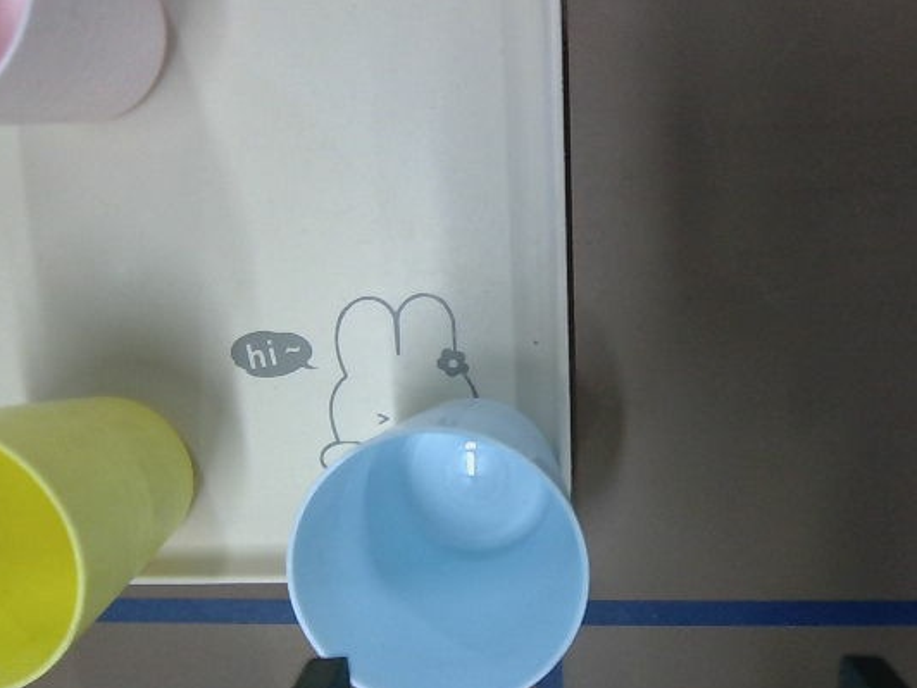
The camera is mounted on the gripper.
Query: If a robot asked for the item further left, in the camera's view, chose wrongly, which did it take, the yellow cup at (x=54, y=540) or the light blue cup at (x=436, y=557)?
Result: the light blue cup
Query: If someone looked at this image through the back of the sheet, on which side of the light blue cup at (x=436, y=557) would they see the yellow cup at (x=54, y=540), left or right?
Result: right
